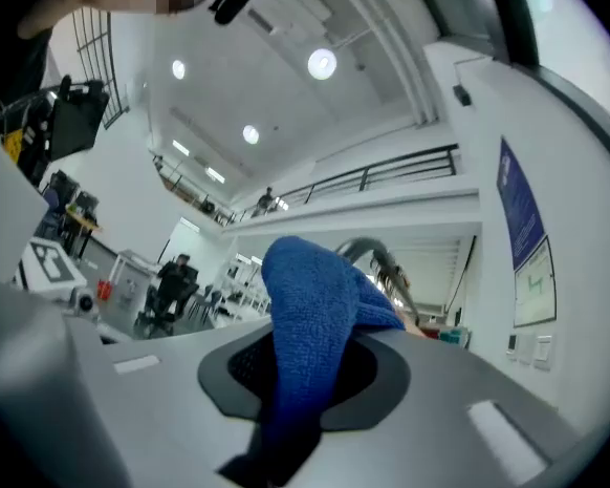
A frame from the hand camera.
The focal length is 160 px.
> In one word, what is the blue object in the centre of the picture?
Cloth
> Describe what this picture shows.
A wide-angle view of a bright white indoor workspace with a blue cloth in the foreground, office chairs and desks behind it, and a railed upper level above.
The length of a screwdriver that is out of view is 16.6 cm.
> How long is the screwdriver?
The screwdriver is 16.6 cm long.
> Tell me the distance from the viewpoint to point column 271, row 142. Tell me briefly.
Roughly 4.48 metres from the viewpoint.
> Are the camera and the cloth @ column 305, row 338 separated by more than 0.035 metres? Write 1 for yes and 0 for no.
1
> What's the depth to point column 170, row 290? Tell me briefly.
That's 1.83 metres.
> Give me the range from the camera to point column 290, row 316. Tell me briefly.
I'd say 0.06 metres.
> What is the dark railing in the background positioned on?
The dark railing is on the edge of the white upper level.
